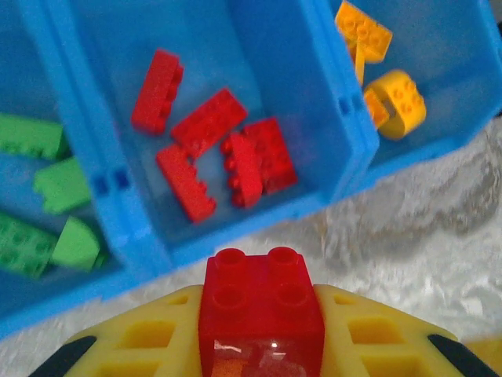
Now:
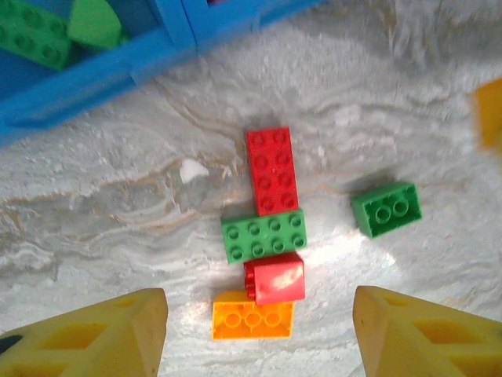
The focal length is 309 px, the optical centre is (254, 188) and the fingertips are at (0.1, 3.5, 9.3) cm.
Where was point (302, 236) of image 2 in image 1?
out of view
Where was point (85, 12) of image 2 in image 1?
[69, 240]
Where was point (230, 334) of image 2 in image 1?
out of view
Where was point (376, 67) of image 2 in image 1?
[311, 265]
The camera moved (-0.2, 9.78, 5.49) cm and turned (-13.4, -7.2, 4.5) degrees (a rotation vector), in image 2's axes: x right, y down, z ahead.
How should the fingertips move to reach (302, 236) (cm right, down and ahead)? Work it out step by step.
Same point in image 1: out of view, so can't triangulate
Depth by eye ~ 23.9 cm
Right of the camera = (x - centre x) * depth / focal length = (302 - 254) * 23.9 / 309 = 3.7 cm
Down from the camera = (y - centre y) * depth / focal length = (236 - 188) * 23.9 / 309 = 3.7 cm
Offset = (right, down, depth) - fingertips = (3.7, 3.7, 23.9) - (0.1, 3.5, 9.3) = (3.6, 0.2, 14.6) cm
Between the fingers? no
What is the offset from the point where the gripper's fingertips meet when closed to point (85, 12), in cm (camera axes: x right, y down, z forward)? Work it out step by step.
Same point in image 1: (69, 240)
Lens distortion: small
Without the rotation = (69, 240) rotated by (13.4, 7.2, -4.5) degrees = (122, 178)
Disparity in y = 178 - 12 = 166 px
Pixels from centre = 178 - 188 = -10 px
Depth = (focal length * move down - pixels from centre * move ahead) / disparity = (309 * 9.78 - (-10) * 5.49) / 166 = (3022.02 - (-54.9)) / 166 = 3076.92 / 166 = 18.5 cm
Right of the camera ~ -10.3 cm
Down from the camera ~ -10.7 cm
Offset = (right, down, depth) - fingertips = (-10.3, -10.7, 18.5) - (0.1, 3.5, 9.3) = (-10.4, -14.2, 9.2) cm
Between the fingers? no
